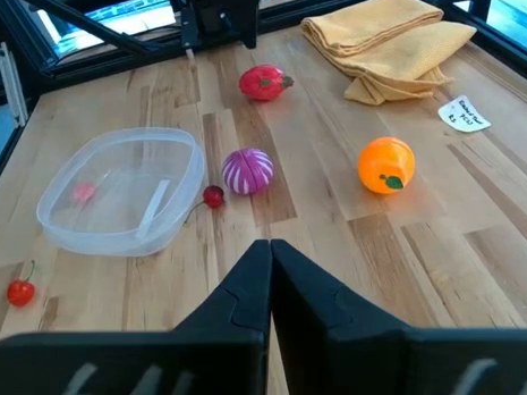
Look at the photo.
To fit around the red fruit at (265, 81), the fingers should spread 6 centimetres.
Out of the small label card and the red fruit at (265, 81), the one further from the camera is the red fruit.
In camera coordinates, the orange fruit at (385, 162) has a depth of 35 centimetres.
